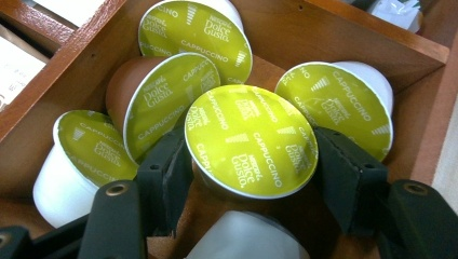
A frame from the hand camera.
In this gripper camera view, is the coffee pod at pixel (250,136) too wide to fit between fingers that open to 100 mm? Return JSON.
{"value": false}
Without touching the camera, which way should the wooden box at pixel (300,30) be moved sideways so that it's centred horizontally in the frame? Return JSON.
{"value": "left"}
